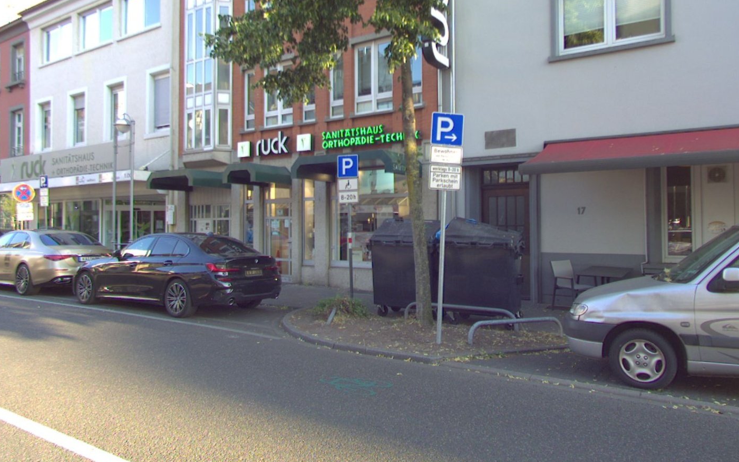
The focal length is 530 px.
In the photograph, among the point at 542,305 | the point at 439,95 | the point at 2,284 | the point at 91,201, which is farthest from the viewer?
the point at 91,201

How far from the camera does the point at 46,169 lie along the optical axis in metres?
18.0

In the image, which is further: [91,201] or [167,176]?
[91,201]

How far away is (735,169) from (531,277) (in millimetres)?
3707

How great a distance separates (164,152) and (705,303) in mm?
15305

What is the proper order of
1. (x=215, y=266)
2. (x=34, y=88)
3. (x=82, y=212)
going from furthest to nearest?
(x=82, y=212) → (x=34, y=88) → (x=215, y=266)

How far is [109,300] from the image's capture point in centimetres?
1003

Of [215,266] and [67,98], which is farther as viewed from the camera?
[67,98]

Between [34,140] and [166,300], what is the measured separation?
53.6 feet

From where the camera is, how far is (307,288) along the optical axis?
1286 cm

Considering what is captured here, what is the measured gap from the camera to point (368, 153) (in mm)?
12081

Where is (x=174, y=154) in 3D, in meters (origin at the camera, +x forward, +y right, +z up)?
(16.11, -6.02, 2.31)

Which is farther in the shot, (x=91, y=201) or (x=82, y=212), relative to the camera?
(x=82, y=212)

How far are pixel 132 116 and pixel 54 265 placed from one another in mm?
7402

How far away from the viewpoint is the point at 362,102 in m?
12.4

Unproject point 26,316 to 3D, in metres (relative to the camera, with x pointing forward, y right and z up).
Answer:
(8.84, -5.76, -1.39)

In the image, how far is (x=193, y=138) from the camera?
49.1ft

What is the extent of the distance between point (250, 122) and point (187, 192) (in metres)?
2.95

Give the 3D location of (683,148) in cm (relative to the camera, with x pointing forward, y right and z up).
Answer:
(751, 449, 115)

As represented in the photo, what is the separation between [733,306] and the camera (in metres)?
4.63

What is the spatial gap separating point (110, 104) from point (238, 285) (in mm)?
12873

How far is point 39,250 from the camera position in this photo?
11.9m

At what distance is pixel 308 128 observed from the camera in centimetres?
1318
